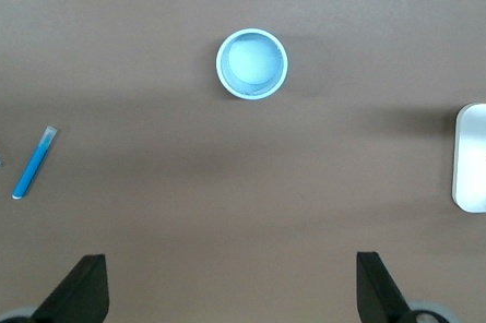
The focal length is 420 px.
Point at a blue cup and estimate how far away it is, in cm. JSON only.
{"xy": [252, 61], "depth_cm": 62.0}
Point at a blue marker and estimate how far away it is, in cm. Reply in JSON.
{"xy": [34, 162], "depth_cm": 65.5}
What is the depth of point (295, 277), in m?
0.685
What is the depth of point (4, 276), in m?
0.701
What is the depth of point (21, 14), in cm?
62.8
